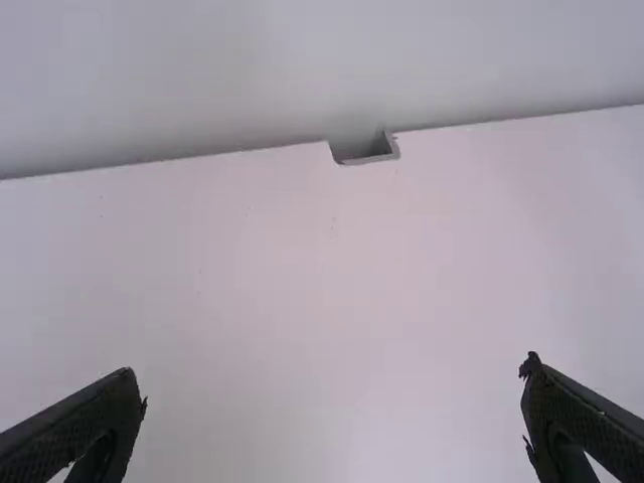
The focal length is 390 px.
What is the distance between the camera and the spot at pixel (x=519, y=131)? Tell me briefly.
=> Estimated at 42.5 cm.
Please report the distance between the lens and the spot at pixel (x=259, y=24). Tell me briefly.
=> Maybe 28.2 cm.
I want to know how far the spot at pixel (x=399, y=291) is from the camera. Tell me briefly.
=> It's about 31.4 cm away.
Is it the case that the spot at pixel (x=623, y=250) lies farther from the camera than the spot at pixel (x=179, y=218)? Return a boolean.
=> true
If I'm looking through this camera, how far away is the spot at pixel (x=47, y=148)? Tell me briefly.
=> It's about 32.2 cm away.
